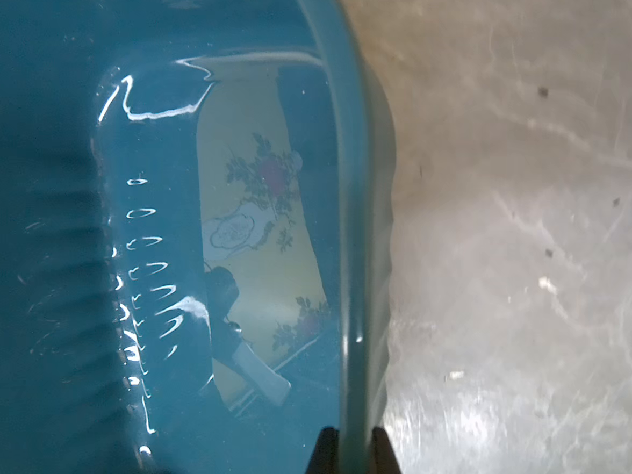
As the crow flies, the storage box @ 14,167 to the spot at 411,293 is 194 millimeters.
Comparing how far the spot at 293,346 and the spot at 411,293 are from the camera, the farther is the spot at 411,293.
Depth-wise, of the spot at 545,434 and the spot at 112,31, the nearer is the spot at 112,31.
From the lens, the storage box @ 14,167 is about 163 millimeters away.
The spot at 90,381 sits 198 millimeters from the camera.
